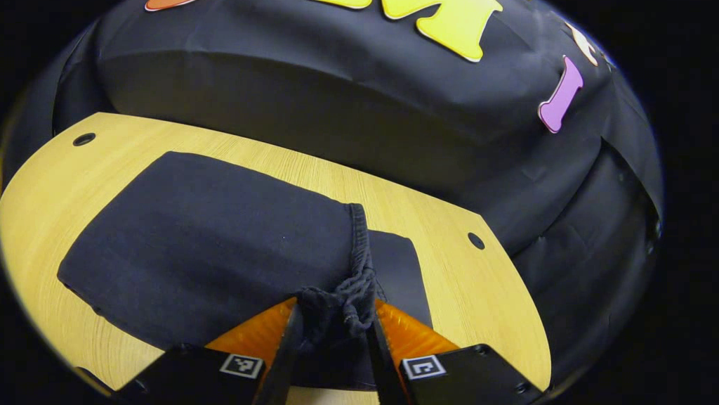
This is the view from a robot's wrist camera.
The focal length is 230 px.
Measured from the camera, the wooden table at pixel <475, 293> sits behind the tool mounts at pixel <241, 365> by 25 centimeters.
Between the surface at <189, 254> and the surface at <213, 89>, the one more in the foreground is the surface at <189, 254>.
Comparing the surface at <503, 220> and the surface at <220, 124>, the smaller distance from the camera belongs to the surface at <220, 124>.
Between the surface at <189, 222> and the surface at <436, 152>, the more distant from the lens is the surface at <436, 152>.
